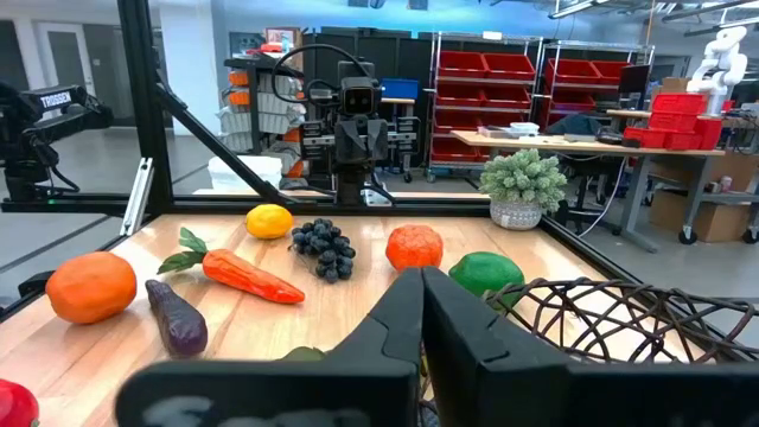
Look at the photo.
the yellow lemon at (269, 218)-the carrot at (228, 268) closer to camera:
the carrot
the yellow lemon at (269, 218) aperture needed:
7.4 cm
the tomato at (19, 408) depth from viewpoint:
24.3 cm
